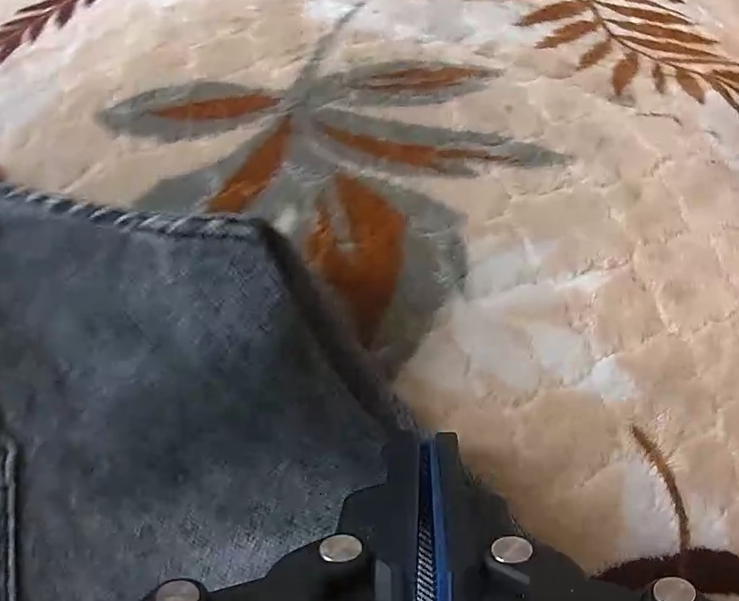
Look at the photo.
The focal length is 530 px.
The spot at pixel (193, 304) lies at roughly 0.12 meters from the camera.
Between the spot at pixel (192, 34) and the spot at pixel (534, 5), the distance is 0.16 meters.
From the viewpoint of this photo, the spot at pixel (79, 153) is 0.17 meters away.
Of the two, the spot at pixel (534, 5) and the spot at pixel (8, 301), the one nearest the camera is the spot at pixel (8, 301).
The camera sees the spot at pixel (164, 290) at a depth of 0.12 meters.
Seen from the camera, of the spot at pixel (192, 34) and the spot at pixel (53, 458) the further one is the spot at pixel (192, 34).
